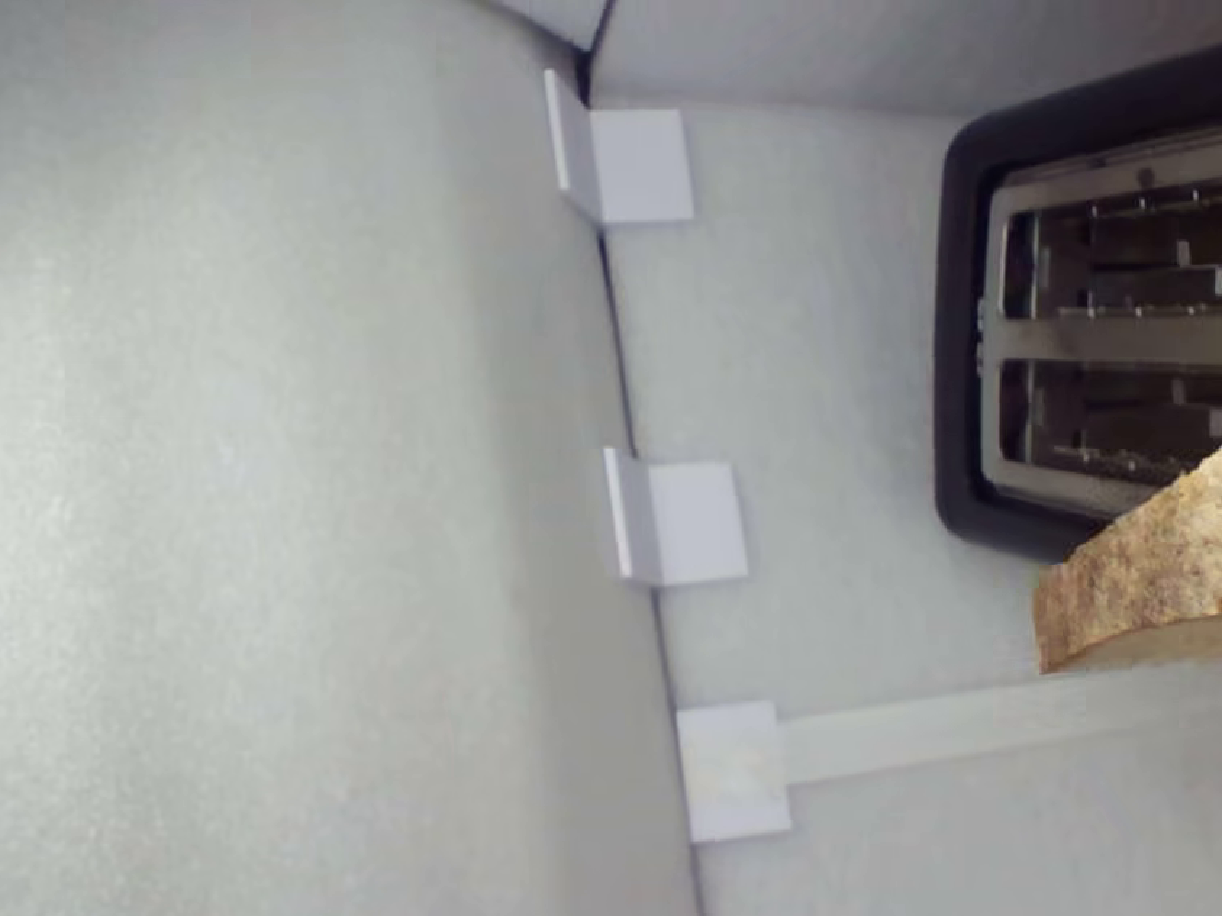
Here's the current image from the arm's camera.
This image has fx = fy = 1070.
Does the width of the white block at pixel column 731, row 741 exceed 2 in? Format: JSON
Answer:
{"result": true}
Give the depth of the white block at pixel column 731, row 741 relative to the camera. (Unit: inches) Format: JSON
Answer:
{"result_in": 25.6}
